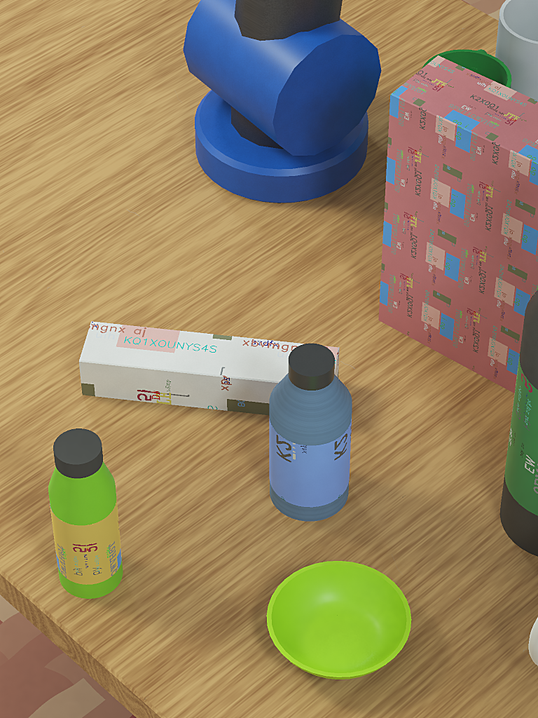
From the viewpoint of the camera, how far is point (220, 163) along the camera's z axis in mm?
1552

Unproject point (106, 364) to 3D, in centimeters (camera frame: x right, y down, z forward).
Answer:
(-11.5, 0.4, 138.7)

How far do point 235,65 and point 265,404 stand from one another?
0.282 meters

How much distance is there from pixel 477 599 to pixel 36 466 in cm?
32.0

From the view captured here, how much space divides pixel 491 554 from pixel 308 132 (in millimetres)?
391

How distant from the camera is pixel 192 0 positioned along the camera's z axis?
1756mm

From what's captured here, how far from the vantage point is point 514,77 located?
155.3 cm

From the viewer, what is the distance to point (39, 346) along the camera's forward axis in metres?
1.449

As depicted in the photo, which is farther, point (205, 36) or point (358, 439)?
point (205, 36)

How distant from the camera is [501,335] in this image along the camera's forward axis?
54.55 inches

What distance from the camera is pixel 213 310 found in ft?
4.841

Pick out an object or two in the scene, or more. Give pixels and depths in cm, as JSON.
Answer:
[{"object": "bowl", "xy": [338, 619], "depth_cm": 126.7}]

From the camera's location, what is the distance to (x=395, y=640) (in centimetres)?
124.1

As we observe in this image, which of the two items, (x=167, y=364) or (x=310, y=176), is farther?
(x=310, y=176)

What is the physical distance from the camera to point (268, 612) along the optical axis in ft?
4.084

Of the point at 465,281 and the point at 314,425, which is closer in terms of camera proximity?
the point at 314,425

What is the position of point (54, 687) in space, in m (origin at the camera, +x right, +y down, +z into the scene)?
(-0.255, 0.391, 2.337)

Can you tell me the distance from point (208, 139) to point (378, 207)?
0.479 ft
